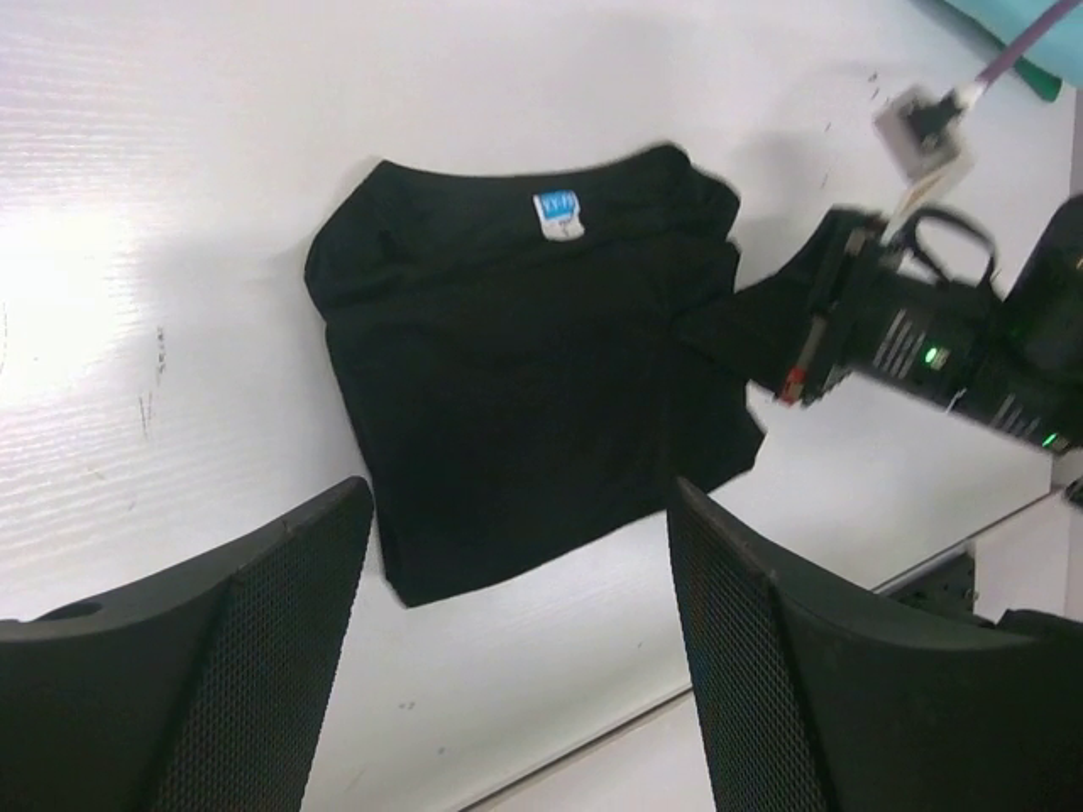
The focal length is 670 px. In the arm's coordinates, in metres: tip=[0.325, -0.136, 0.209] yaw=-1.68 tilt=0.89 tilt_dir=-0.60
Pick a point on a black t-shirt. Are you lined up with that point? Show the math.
Black t-shirt: pixel (525, 354)
Spot straight below the gripper: (326, 400)
Offset right in the picture ≈ 0.105 m
Offset up in the picture ≈ 0.021 m
Picture right, in the arm's axes = (cos(yaw), sin(yaw)) = (cos(-1.68), sin(-1.68)) = (-0.109, -0.994)
Picture up, in the arm's axes = (-sin(yaw), cos(yaw)) = (0.994, -0.109)
Move = offset right × picture right + offset up × picture up = 0.105 × (-0.109, -0.994) + 0.021 × (0.994, -0.109) = (0.009, -0.107) m
Goal = tip + move = (0.325, -0.136) + (0.009, -0.107) = (0.334, -0.243) m
Distance to move = √(0.009² + (-0.107)²) = 0.107 m
Lined up (within 0.02 m)? 0.107 ≥ 0.02, so no
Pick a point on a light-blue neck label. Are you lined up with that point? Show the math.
Light-blue neck label: pixel (557, 213)
Spot straight below the gripper: (326, 400)
Offset right in the picture ≈ 0.123 m
Offset up in the picture ≈ 0.097 m
Picture right, in the arm's axes = (cos(yaw), sin(yaw)) = (cos(-1.68), sin(-1.68)) = (-0.109, -0.994)
Picture up, in the arm's axes = (-sin(yaw), cos(yaw)) = (0.994, -0.109)
Move = offset right × picture right + offset up × picture up = 0.123 × (-0.109, -0.994) + 0.097 × (0.994, -0.109) = (0.083, -0.133) m
Goal = tip + move = (0.325, -0.136) + (0.083, -0.133) = (0.408, -0.269) m
Distance to move = √(0.083² + (-0.133)²) = 0.157 m
Lined up (within 0.02 m)? 0.157 ≥ 0.02, so no
